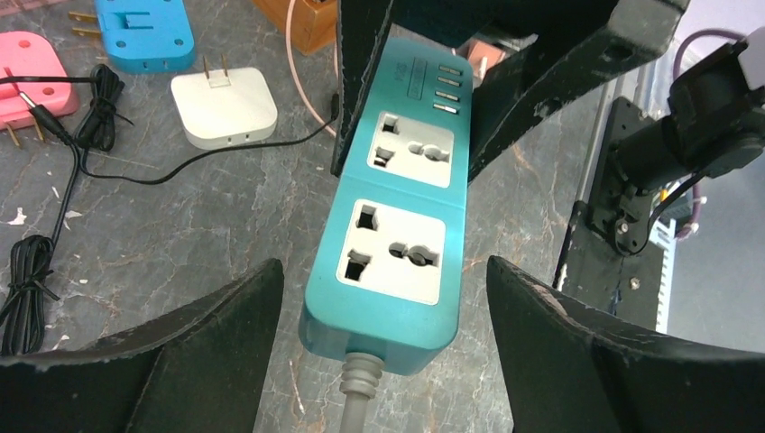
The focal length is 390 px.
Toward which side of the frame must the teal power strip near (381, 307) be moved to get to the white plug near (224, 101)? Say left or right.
Left.

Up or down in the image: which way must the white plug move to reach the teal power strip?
Down.

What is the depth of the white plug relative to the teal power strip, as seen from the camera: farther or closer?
Farther.

